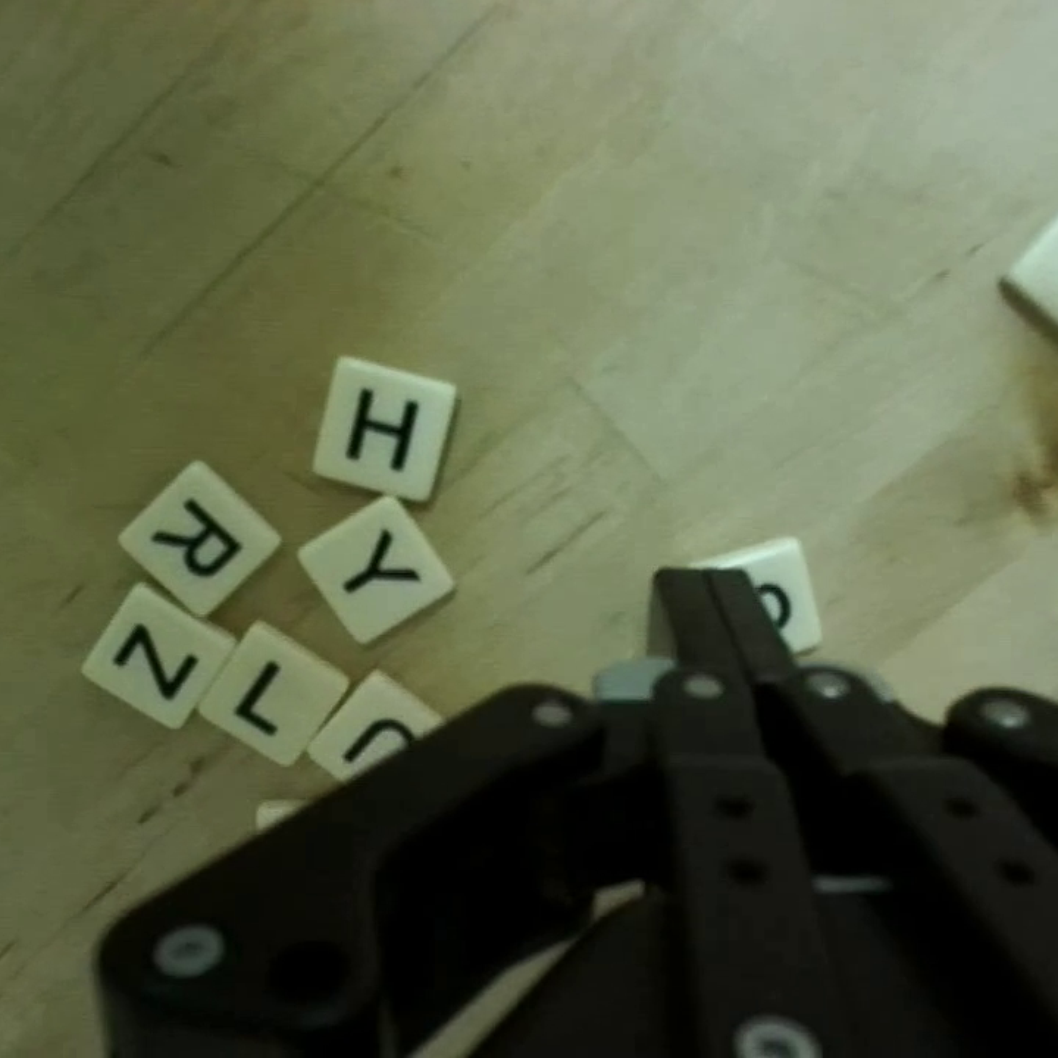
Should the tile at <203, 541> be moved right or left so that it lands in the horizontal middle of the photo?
right
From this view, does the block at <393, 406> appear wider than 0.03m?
no
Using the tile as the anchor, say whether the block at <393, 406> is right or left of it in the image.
right
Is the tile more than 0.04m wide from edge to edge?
no
